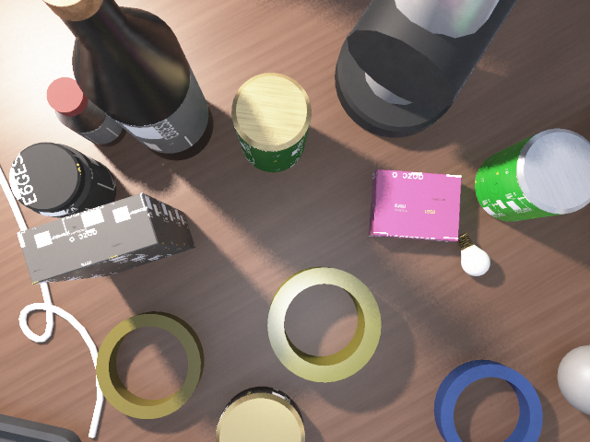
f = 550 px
**Does the can seen at (272, 121) or the surface at (82, 255) sit farther from the camera?**
can seen at (272, 121)

**Of the surface at (55, 229) and the surface at (284, 339), which is a longer way from the camera?**
surface at (284, 339)

**Which one is farther, camera-wise: the surface at (32, 334) or the surface at (142, 107)?**
surface at (32, 334)

**Depth reading at the surface at (97, 88) (inches)?**
14

**So how far away from us is the surface at (142, 20) in this picture (inches)?**
14

**The can seen at (272, 121) is how far from the surface at (82, 255) (inches)?**
7

**dist the surface at (55, 229) to the surface at (142, 20) (inches)?**
6

